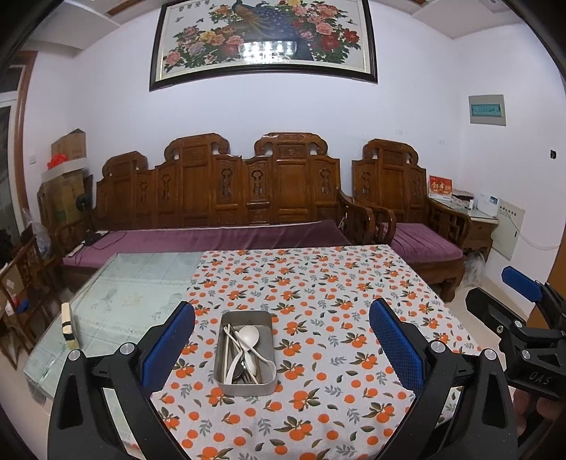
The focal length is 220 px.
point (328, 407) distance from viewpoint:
32.2cm
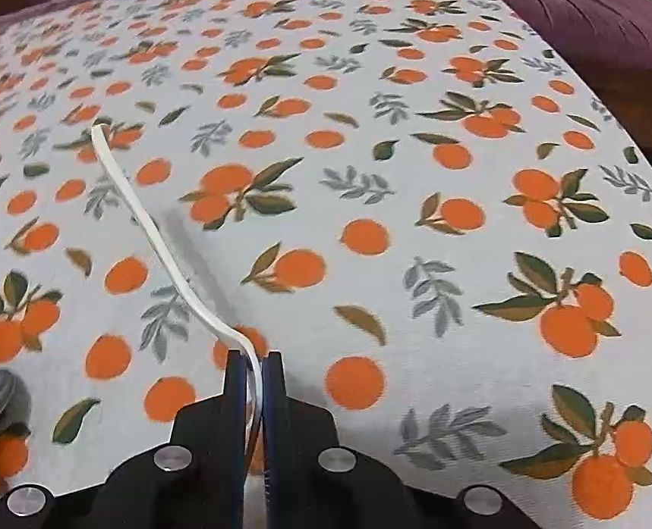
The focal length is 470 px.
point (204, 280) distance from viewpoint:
19.6cm
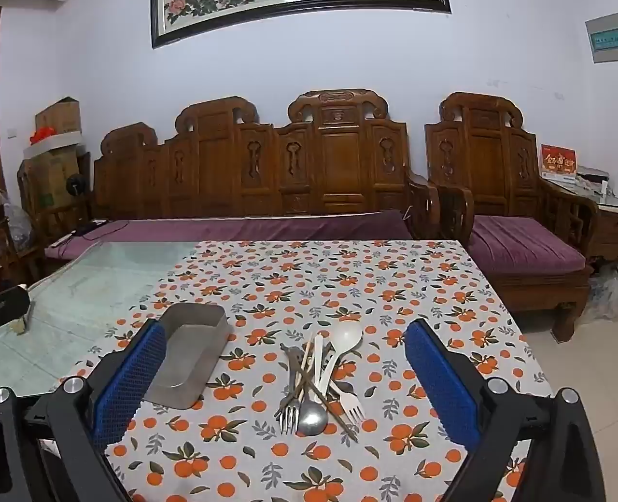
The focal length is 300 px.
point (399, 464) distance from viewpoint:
28.1cm
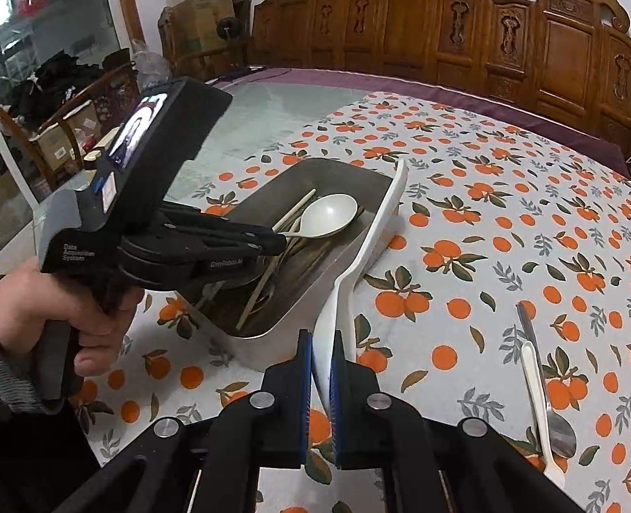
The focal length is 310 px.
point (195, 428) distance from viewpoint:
6.5cm
